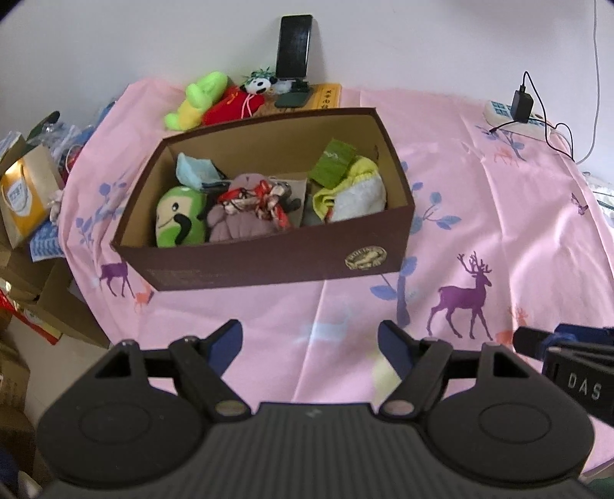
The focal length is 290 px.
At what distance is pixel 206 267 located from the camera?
0.285 meters

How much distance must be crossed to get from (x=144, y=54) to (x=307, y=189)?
2.196 ft

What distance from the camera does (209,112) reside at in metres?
0.544

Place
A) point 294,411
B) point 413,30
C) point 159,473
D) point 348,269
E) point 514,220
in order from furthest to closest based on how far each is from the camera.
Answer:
point 413,30 → point 514,220 → point 348,269 → point 294,411 → point 159,473

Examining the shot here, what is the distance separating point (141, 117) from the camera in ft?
1.868

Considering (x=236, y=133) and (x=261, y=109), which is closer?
(x=236, y=133)

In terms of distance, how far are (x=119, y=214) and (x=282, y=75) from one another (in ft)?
1.476

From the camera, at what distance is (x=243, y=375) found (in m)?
0.279

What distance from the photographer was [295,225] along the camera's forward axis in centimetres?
37.3

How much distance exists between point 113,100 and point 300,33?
0.658 meters

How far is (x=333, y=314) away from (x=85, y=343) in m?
1.409

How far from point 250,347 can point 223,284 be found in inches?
3.22

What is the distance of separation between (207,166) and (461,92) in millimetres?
620

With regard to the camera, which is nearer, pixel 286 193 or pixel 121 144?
pixel 286 193

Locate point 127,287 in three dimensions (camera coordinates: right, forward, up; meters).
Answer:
(-0.339, 0.430, -0.057)

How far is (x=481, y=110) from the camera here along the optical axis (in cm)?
54.6

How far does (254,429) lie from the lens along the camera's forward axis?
2.04 inches

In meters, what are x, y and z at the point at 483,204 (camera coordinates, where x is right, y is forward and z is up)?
(0.256, 0.382, 0.079)

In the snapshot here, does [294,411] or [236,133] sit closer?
[294,411]

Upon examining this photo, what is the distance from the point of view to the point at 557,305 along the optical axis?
27.6 cm

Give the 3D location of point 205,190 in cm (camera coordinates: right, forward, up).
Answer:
(-14.6, 34.8, 8.5)

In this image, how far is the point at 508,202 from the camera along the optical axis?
0.379 metres

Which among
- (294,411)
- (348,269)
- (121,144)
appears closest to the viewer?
(294,411)
